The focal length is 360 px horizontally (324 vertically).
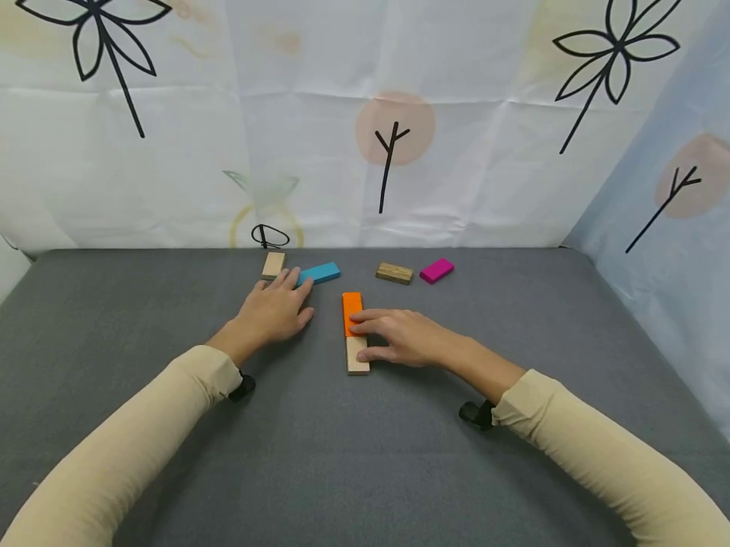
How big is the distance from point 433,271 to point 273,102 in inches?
14.93

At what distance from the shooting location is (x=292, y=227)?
2.058 feet

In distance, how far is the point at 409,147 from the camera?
1.713 ft

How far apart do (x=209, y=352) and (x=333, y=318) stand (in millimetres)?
218

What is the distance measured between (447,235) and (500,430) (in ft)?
1.20

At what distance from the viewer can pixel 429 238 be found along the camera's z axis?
2.202 feet

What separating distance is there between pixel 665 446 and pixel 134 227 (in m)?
0.83

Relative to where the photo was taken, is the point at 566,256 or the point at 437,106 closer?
the point at 437,106

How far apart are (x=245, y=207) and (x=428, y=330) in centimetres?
37.4

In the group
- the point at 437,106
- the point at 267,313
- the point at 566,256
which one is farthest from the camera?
the point at 566,256

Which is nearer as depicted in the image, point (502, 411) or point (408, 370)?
point (502, 411)

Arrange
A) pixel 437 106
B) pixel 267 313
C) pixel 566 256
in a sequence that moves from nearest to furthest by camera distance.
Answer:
1. pixel 267 313
2. pixel 437 106
3. pixel 566 256

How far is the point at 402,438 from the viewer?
441mm

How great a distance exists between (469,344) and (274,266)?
0.35m

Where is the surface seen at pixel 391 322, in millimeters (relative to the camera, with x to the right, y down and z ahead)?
(33, 68, 450)

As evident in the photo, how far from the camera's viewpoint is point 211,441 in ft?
1.35

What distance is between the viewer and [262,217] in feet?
1.96

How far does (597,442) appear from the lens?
317 mm

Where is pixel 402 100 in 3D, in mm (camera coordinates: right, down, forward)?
(49, -252, 468)

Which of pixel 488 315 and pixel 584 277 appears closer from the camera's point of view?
pixel 488 315

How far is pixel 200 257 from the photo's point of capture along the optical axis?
625 mm

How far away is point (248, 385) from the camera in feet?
1.42

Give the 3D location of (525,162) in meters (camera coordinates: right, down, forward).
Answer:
(0.251, -0.193, 0.566)
